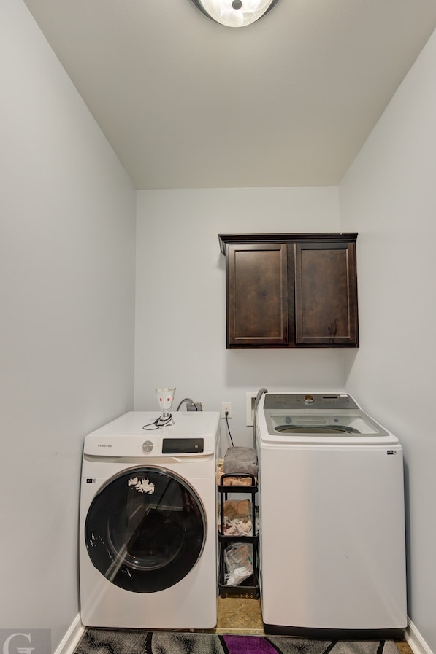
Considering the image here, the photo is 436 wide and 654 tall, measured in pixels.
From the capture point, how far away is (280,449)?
56.2 inches

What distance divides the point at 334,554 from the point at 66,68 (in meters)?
2.36

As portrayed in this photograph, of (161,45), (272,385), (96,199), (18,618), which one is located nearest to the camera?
(18,618)

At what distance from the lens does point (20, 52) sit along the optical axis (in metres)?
1.14

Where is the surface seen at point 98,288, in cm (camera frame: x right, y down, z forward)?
(-63, -20, 176)

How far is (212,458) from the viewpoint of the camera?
58.9 inches

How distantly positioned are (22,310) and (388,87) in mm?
1822

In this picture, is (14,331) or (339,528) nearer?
(14,331)

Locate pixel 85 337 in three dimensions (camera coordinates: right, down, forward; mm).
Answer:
(-634, 50, 1598)

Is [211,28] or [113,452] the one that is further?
[113,452]

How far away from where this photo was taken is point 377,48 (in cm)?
132

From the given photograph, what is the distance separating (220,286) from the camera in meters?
2.41

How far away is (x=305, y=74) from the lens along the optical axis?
4.76 ft

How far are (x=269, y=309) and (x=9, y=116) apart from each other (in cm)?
153

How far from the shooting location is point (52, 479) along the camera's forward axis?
1.30 m

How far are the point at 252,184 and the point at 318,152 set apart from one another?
1.74 ft

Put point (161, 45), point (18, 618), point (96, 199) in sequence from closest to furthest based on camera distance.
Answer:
point (18, 618) → point (161, 45) → point (96, 199)

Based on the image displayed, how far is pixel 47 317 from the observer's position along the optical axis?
1.27 meters

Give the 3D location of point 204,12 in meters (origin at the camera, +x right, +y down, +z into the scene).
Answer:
(-0.05, -1.09, 1.16)

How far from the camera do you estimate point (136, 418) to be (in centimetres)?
190

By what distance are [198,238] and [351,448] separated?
5.65 ft

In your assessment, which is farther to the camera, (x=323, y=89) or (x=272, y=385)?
(x=272, y=385)

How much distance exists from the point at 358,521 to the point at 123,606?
110 centimetres
